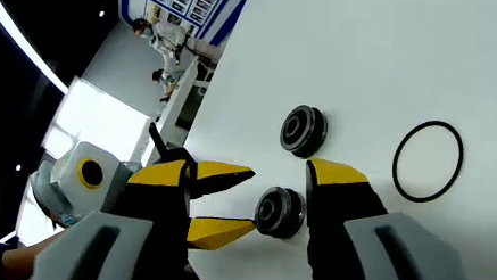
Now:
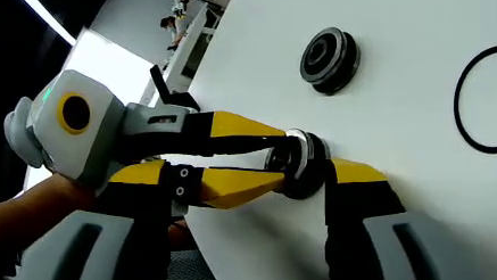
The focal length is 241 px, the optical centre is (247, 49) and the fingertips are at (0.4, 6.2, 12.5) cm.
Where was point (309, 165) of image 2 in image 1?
[288, 214]
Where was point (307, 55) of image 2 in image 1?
[285, 128]
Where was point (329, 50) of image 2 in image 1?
[301, 125]
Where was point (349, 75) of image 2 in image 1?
[318, 142]
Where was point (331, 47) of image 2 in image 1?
[302, 122]
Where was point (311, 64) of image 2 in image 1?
[288, 136]
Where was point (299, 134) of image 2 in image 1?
[279, 191]
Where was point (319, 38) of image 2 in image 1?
[293, 114]
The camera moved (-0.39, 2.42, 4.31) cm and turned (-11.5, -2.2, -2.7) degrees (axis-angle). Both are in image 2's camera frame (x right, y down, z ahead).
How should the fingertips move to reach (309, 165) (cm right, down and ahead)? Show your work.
In image 1: (288, 214)
Lens distortion: significant, but it mostly cancels in the depth
Without the rotation = (288, 214) rotated by (11.5, 2.2, 2.7) degrees = (287, 153)
Disparity in x = 287 - 309 = -22 px
Pixels from centre = 287 - 247 = 40 px
Depth = (focal length * move right - pixels from centre * move ahead) / disparity = (241 * (-0.39) - 40 * 4.31) / (-22) = (-93.99 - 172.4) / (-22) = -266.39 / (-22) = 12.1 cm
Right of the camera ≈ 3.5 cm
Down from the camera ≈ 6.5 cm
Offset = (right, down, depth) - fingertips = (3.5, 6.5, 12.1) - (0.4, 6.2, 12.5) = (3.1, 0.3, -0.4) cm
Is that point where the fingertips would close? maybe
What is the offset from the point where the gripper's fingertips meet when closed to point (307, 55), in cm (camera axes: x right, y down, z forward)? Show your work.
In image 1: (285, 128)
Lens distortion: too large to triangulate
Depth by eye ≈ 16.6 cm
Right of the camera = (x - centre x) * depth / focal length = (307 - 247) * 16.6 / 241 = 4.1 cm
Down from the camera = (y - centre y) * depth / focal length = (55 - 49) * 16.6 / 241 = 0.4 cm
Offset = (right, down, depth) - fingertips = (4.1, 0.4, 16.6) - (0.4, 6.2, 12.5) = (3.7, -5.8, 4.1) cm
Is that point where the fingertips would close? no
